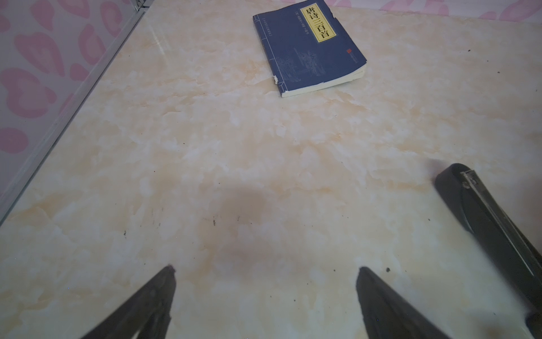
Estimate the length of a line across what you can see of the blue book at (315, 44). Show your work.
Actual span ≈ 13.1 cm
Opposite edges: (267, 58), (348, 35)
Apparent span = √((348 − 267)² + (58 − 35)²) = 84 px
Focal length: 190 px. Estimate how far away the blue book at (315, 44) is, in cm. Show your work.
Distance = focal length × actual span / apparent span = 190 × 13.1 / 84 = 29.6 cm
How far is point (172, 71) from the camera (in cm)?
30.4
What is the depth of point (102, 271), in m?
0.188
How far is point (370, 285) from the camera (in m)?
0.082
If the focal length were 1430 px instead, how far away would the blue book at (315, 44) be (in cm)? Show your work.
Distance = focal length × actual span / apparent span = 1430 × 13.1 / 84 = 223.0 cm
